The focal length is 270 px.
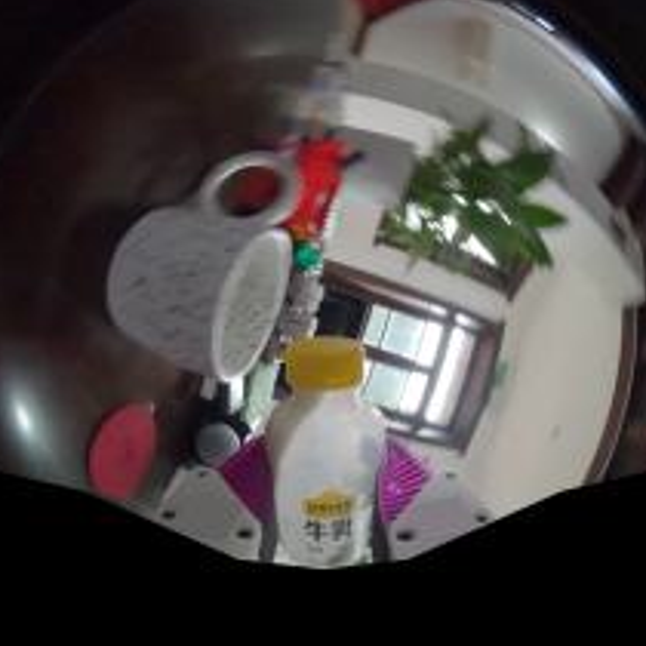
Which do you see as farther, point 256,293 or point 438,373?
point 438,373

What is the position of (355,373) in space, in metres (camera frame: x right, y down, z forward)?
(0.013, 0.020, 0.104)

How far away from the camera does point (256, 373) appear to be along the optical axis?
355 millimetres

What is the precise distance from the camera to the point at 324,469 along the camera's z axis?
9.8cm

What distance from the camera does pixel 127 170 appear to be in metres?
0.090

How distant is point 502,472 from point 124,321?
3835 millimetres

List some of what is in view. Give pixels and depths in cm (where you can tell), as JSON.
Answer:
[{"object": "yellow cap", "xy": [327, 367], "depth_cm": 10.2}, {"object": "bottle", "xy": [327, 475], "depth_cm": 9.8}, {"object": "window", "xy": [441, 352]}, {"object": "leafy green plant", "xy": [478, 204], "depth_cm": 38.6}, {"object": "white mug", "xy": [201, 284], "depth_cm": 10.3}]

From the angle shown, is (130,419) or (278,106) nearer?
(130,419)

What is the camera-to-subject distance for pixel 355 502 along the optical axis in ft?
0.321

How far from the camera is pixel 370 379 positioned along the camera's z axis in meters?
3.587

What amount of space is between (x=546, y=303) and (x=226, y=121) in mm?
3952

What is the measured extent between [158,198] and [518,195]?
2.062 ft

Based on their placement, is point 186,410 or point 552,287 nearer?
point 186,410

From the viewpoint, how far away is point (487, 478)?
264.3 cm

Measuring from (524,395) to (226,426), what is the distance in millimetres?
3673

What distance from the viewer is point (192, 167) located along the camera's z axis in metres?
0.141

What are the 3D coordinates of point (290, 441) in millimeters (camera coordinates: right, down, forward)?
(-13, 47, 100)

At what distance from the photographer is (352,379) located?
0.104 m
